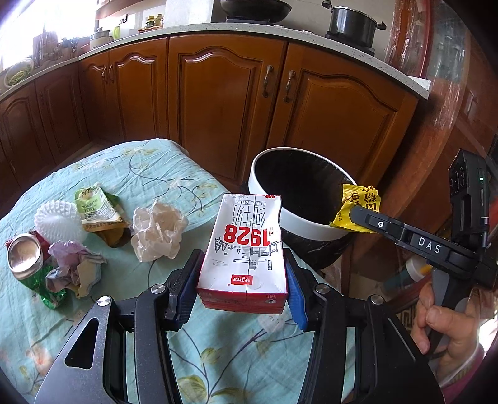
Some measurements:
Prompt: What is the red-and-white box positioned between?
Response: The two black gripper jaws

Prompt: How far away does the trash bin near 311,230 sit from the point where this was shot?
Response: 22.9 centimeters.

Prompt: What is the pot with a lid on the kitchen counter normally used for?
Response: It is normally used for cooking food.

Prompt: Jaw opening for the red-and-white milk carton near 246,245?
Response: 4.4 centimeters.

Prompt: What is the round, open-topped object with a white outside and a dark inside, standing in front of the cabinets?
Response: It is a trash bin.

